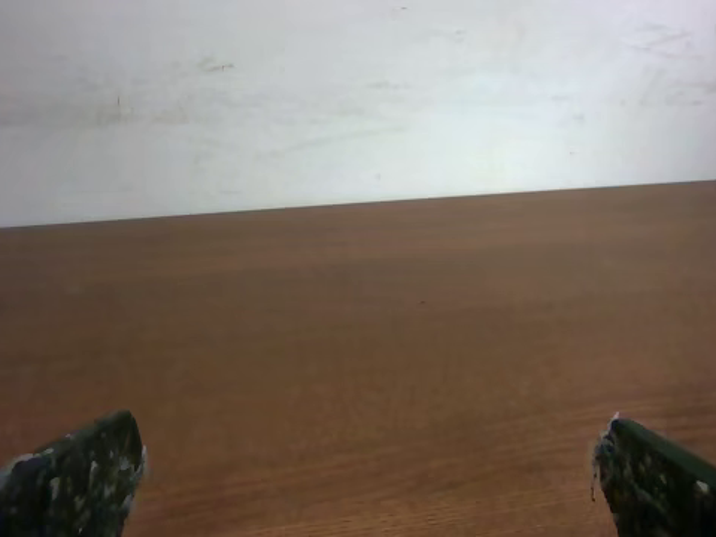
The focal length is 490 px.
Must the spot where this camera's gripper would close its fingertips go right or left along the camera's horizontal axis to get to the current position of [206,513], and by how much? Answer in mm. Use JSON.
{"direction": "left", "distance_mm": 85}

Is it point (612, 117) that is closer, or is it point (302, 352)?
point (302, 352)

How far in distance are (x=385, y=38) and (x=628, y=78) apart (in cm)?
32.1

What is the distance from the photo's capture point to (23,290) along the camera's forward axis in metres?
0.464

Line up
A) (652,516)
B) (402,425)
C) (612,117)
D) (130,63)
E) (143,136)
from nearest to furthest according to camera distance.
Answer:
(652,516) → (402,425) → (130,63) → (143,136) → (612,117)

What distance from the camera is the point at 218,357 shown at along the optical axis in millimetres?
374

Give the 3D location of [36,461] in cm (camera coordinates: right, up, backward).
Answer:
(-4.6, -2.8, -7.2)

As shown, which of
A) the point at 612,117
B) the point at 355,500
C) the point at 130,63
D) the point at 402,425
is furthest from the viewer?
the point at 612,117

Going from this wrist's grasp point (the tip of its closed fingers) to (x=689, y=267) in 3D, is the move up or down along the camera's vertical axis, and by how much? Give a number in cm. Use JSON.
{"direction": "up", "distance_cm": 3.5}

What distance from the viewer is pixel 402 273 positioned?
0.472 m

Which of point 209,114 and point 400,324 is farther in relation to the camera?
point 209,114

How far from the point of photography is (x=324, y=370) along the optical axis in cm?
35.6

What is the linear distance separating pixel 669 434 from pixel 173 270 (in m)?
0.439

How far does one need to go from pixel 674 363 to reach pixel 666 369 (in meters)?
0.013

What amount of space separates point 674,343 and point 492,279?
15.9cm

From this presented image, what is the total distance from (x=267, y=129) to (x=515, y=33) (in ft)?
1.021

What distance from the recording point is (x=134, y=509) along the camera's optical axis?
26.6cm

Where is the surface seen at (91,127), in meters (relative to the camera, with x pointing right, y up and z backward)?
(-0.294, 0.156, -0.549)

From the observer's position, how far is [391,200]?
0.632 metres

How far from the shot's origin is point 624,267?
469 mm

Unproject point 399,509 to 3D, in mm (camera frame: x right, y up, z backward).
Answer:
(22, -130, -259)

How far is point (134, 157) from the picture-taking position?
570 millimetres

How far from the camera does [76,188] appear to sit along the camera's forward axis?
0.578m

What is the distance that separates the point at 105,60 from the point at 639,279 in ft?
1.926

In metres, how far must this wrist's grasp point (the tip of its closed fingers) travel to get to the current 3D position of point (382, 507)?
0.191

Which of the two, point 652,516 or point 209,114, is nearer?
point 652,516

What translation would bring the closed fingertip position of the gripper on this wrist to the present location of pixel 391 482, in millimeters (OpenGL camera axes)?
(16, -88, -179)
